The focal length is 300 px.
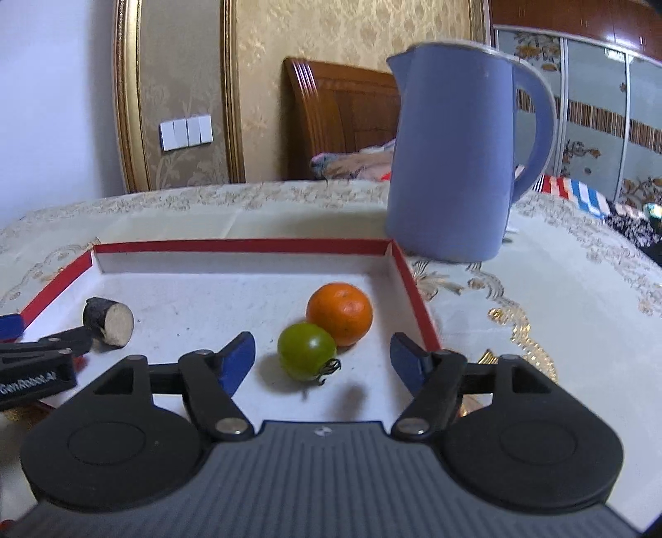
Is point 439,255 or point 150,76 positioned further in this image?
point 150,76

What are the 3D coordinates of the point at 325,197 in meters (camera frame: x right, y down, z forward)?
(0.006, -0.105, 0.493)

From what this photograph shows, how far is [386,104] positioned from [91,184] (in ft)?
4.415

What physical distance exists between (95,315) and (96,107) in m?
0.902

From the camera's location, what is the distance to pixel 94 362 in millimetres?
179

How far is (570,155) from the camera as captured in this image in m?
2.308

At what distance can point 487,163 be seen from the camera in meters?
0.269

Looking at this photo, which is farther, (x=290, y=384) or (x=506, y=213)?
(x=506, y=213)

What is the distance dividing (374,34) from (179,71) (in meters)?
1.072

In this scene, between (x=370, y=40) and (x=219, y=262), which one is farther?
(x=370, y=40)

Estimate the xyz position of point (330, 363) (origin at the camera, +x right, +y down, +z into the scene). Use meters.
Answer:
(0.005, 0.058, 0.170)

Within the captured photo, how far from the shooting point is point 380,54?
4.474 feet

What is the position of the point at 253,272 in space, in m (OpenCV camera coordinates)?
(-0.064, 0.010, 0.282)

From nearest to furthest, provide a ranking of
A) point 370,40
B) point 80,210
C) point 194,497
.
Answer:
point 194,497
point 80,210
point 370,40

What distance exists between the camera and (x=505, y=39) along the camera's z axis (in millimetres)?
2308

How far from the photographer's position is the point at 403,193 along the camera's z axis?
328mm

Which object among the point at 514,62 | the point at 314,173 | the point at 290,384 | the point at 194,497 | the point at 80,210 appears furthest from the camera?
the point at 314,173

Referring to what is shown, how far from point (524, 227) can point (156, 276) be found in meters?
0.489

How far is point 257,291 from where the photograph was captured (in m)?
0.261

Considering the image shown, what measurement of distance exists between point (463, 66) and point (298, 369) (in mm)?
298

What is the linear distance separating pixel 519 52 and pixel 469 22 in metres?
0.953

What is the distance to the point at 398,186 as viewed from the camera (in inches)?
13.15

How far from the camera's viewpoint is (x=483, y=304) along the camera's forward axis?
0.242 metres
